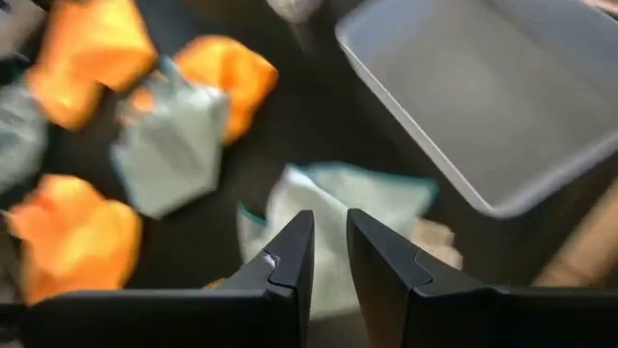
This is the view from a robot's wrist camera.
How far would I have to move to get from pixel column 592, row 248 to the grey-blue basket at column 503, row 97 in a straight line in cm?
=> 16.7 centimetres.
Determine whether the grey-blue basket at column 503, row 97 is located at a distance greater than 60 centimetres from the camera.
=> No.
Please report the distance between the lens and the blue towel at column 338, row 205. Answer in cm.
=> 32.6 centimetres.
